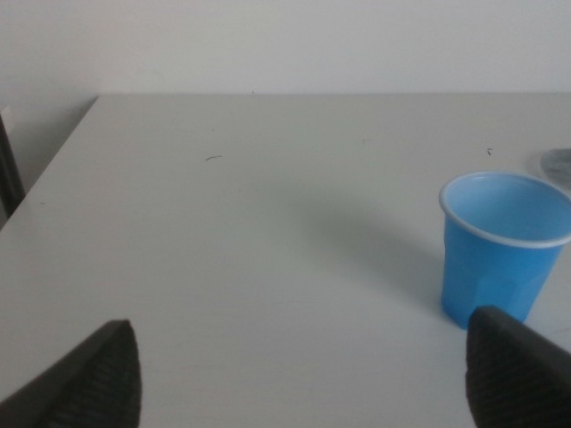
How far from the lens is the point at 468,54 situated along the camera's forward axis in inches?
24.33

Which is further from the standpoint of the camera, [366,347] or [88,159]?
[88,159]

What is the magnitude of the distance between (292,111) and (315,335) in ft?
1.120

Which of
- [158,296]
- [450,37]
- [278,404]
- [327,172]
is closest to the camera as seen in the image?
[278,404]

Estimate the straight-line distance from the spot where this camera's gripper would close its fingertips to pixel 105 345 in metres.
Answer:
0.043

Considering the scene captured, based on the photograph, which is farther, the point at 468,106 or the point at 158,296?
the point at 468,106

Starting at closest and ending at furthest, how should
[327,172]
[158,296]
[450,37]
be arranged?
1. [158,296]
2. [327,172]
3. [450,37]

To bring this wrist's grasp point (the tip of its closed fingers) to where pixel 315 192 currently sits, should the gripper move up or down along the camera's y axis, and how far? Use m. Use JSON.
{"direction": "up", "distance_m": 0.050}

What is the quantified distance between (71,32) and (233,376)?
18.30 inches

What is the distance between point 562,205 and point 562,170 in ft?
0.648

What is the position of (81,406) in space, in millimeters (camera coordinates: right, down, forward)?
(-34, 32, 90)

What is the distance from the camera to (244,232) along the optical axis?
413 millimetres

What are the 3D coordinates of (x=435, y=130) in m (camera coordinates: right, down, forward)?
(0.157, -0.087, 0.561)

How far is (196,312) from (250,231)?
9.3cm

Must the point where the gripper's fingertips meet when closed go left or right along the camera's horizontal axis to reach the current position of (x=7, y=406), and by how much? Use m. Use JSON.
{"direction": "left", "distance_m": 0.047}

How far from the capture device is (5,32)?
1.961 ft

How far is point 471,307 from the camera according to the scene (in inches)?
12.38

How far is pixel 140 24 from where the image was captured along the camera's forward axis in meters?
0.595

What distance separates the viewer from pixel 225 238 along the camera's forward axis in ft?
1.335

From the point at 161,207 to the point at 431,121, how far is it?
309 mm

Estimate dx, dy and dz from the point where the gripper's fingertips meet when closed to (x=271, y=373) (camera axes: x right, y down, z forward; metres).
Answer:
(-0.013, 0.058, 0.181)

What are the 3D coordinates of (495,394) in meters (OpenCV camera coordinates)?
(0.041, 0.035, 0.104)

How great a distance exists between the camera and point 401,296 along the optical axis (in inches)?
13.87

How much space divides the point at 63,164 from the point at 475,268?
0.382 meters

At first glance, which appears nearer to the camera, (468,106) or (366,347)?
(366,347)

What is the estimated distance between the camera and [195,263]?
1.253 feet

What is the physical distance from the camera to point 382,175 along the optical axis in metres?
0.484
